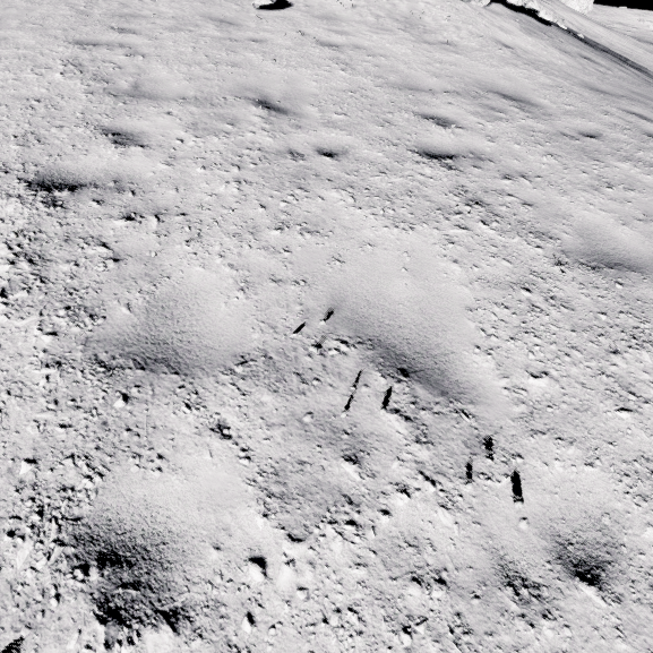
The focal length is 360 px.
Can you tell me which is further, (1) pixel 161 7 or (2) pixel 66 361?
(1) pixel 161 7

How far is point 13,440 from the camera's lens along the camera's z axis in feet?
6.42

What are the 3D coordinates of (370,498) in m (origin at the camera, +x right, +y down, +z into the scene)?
(0.24, 0.94, 2.01)

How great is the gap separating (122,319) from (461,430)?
2381mm

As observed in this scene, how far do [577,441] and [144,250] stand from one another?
11.2ft

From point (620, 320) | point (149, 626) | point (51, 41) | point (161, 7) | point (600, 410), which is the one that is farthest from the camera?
point (161, 7)

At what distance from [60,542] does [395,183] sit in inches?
156

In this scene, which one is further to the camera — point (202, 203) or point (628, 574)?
point (202, 203)

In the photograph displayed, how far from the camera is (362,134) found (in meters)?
4.60

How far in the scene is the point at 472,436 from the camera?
7.54 feet

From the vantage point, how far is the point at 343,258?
10.3ft

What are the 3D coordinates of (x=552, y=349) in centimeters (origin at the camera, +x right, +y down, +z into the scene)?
(172, 17, 278)

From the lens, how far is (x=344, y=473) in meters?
2.07

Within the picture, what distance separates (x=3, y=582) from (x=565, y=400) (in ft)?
10.8

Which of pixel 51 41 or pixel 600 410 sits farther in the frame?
pixel 51 41

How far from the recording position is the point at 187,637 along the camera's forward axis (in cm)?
158

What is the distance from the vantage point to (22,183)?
3.25 meters

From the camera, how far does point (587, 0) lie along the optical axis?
36.1 m

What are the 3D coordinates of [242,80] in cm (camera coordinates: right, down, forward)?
(-124, -363, 526)

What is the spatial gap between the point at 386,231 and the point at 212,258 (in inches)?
63.5

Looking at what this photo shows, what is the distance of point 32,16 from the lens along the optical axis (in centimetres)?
643

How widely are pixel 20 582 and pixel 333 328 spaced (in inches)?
82.5

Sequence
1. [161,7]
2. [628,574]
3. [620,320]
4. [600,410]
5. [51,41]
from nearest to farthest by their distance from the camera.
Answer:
[628,574] < [600,410] < [620,320] < [51,41] < [161,7]
